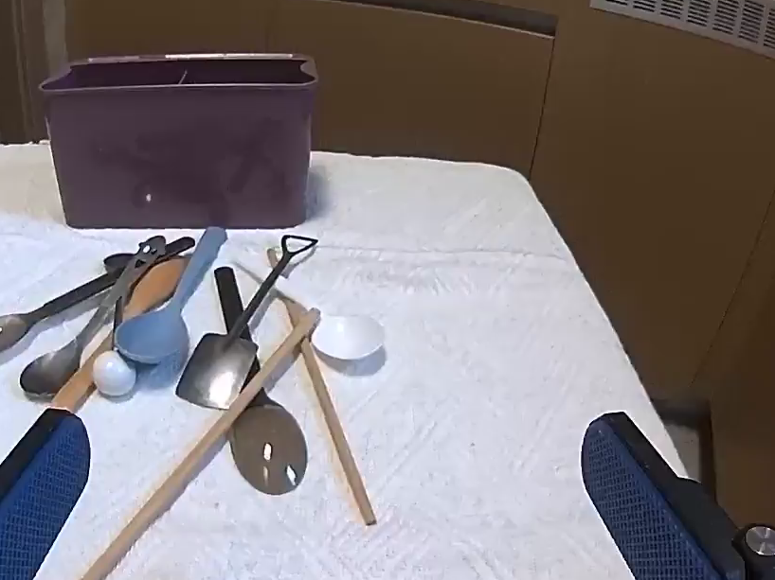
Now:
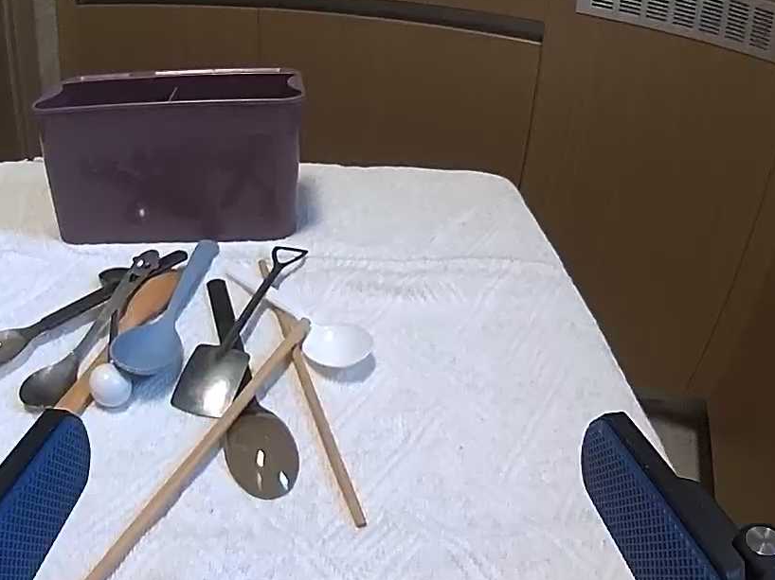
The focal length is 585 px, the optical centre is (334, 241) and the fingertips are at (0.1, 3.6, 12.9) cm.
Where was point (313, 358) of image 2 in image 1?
[322, 349]
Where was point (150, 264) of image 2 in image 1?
[156, 250]
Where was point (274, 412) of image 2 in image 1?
[282, 404]
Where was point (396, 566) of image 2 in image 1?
[406, 565]
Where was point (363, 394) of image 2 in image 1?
[373, 387]
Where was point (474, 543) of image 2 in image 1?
[486, 543]
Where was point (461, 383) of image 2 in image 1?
[473, 377]
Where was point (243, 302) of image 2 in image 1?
[252, 291]
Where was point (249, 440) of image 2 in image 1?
[256, 433]
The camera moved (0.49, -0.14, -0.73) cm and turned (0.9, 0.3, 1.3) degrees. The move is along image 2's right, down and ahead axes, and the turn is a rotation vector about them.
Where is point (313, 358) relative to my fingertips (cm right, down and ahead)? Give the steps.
Same point in image 1: (322, 349)
Lens distortion: small
Without the rotation = (322, 349) rotated by (-0.9, -0.3, -1.3) degrees = (321, 359)
Parallax in x = 321 − 313 = 8 px, too small to triangulate
Estimated depth ≈ 30.5 cm
Right of the camera = (x − centre x) × depth / focal length = (313 − 334) × 30.5 / 585 = -1.1 cm
Down from the camera = (y − centre y) × depth / focal length = (358 − 241) × 30.5 / 585 = 6.1 cm
From the fingertips = (right, down, depth) − fingertips = (-1.1, 6.1, 30.5) − (0.1, 3.6, 12.9) = (-1.2, 2.5, 17.6) cm
Between the fingers? no
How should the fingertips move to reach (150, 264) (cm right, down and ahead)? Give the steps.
Same point in image 1: (156, 250)
Lens distortion: small
Without the rotation = (156, 250) rotated by (-0.9, -0.3, -1.3) degrees = (153, 263)
Parallax in x = 153 − 150 = 3 px, too small to triangulate
Estimated depth ≈ 36.0 cm
Right of the camera ≈ -11.8 cm
Down from the camera ≈ 1.4 cm
From the fingertips = (right, down, depth) − fingertips = (-11.8, 1.4, 36.0) − (0.1, 3.6, 12.9) = (-11.9, -2.2, 23.1) cm
Between the fingers? no
